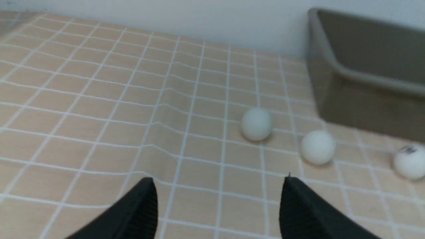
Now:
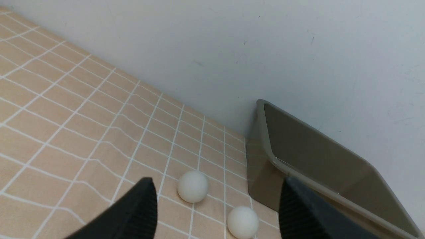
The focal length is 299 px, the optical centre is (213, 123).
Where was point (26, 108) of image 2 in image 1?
[83, 93]
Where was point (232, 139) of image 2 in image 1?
[291, 66]
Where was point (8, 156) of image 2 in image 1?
[80, 139]
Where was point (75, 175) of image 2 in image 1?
[142, 141]
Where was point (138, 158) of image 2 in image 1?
[196, 111]
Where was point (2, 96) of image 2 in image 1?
[60, 89]
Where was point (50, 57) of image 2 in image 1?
[91, 41]
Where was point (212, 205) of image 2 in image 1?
[281, 138]
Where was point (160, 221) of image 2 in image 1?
[230, 165]
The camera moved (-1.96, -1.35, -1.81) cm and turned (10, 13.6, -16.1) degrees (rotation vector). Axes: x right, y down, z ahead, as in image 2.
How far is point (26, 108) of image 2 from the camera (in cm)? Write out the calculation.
In image 1: (83, 93)
Lens distortion: small
Without the rotation = (83, 93) rotated by (-10, -13.6, 16.1) degrees = (-1, 94)
Disparity in x = -1 − 26 = -27 px
Pixels from centre = -1 − 213 = -214 px
Depth = (focal length × move right − pixels from centre × move ahead) / disparity = (299 × (-1.96) − (-214) × (-1.81)) / (-27) = (-586.04 − 387.34) / (-27) = -973.38 / (-27) = 36.1 cm
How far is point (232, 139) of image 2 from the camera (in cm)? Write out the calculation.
In image 1: (291, 66)
Lens distortion: small
Without the rotation = (291, 66) rotated by (-10, -13.6, 16.1) degrees = (223, 132)
Disparity in x = 223 − 232 = -9 px, too small to triangulate
Estimated depth ≈ 58.9 cm
